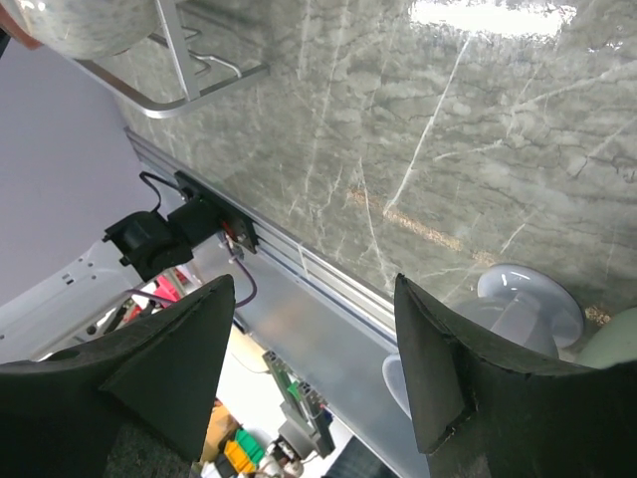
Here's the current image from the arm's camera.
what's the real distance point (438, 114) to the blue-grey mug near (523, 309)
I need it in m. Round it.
0.11 m
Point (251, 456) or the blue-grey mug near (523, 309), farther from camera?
point (251, 456)
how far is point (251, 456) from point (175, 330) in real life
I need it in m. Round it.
2.33 m
